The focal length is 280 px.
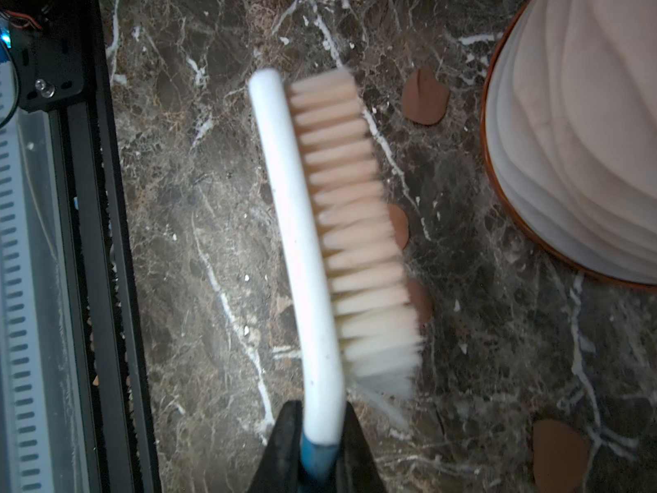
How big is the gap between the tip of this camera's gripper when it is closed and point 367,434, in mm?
144

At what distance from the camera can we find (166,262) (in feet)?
0.748

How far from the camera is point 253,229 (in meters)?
0.225

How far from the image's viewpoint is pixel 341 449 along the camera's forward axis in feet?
0.201

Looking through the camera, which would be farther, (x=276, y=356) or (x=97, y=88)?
(x=97, y=88)

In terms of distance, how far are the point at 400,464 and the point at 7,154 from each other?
0.424 meters

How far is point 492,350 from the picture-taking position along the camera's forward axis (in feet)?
0.683

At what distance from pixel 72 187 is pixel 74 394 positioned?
17.2 centimetres

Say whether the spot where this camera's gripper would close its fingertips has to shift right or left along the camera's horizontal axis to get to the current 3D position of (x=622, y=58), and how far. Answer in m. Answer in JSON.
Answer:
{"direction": "right", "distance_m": 0.107}

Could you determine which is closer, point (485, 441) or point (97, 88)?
point (485, 441)

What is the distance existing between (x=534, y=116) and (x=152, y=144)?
27.3 cm

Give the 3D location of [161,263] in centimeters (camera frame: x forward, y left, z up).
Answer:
(22.8, 14.3, -1.3)

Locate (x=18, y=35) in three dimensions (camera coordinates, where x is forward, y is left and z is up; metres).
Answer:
(0.241, 0.283, 0.180)

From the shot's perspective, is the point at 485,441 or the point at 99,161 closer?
the point at 485,441

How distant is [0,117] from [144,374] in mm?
259

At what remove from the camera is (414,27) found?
0.230 m

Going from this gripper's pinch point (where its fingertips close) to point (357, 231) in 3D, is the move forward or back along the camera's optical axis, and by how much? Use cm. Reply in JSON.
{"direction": "back", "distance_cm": 2.2}

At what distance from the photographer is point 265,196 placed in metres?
0.227

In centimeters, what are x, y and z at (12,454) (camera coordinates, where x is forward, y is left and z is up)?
(22.0, 27.6, -16.9)

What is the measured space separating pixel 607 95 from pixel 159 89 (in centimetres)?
29.6

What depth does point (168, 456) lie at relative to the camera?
216 mm

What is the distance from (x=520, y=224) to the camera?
0.646 feet

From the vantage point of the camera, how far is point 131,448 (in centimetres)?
21.8

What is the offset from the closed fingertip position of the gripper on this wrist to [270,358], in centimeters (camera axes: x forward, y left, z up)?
(12.3, 4.2, -3.1)

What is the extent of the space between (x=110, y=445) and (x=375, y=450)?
22.1 centimetres
